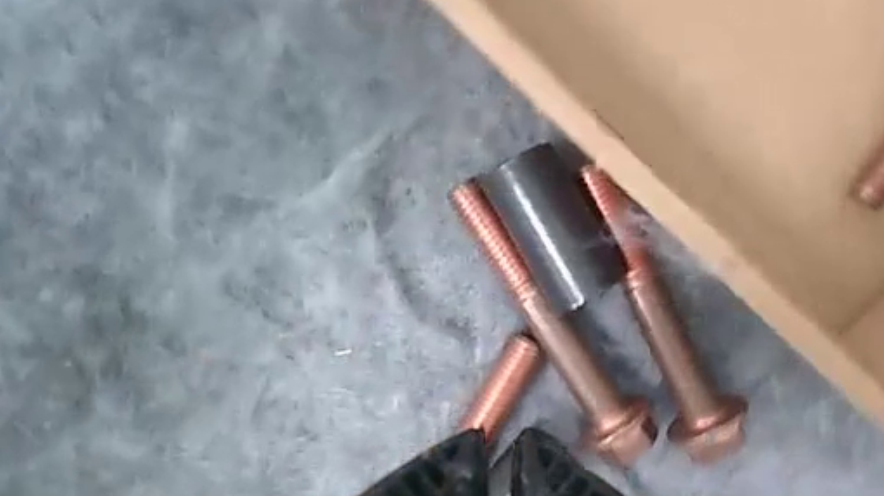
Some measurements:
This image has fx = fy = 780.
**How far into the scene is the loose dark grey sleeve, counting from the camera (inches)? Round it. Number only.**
7

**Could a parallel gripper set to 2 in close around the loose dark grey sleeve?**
yep

